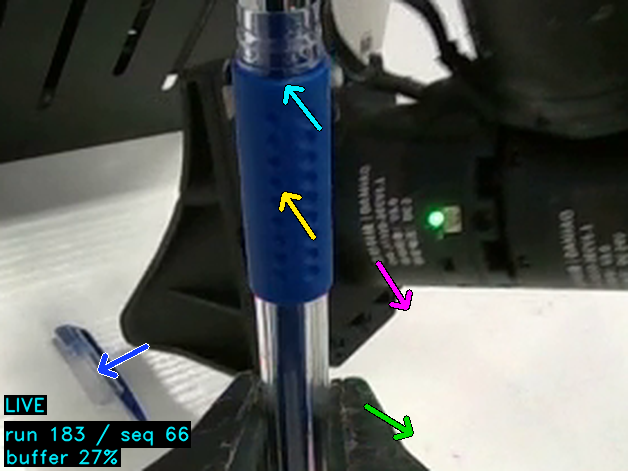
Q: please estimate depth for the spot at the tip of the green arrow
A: About 40.2 cm.
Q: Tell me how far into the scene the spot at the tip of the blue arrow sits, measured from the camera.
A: About 35.0 cm.
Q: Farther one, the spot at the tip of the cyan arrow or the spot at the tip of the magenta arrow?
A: The spot at the tip of the magenta arrow.
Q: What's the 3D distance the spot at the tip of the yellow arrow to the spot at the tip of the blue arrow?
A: About 27.0 cm.
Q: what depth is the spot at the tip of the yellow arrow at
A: About 9.9 cm.
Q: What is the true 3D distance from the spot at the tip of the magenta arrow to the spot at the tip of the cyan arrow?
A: About 36.4 cm.
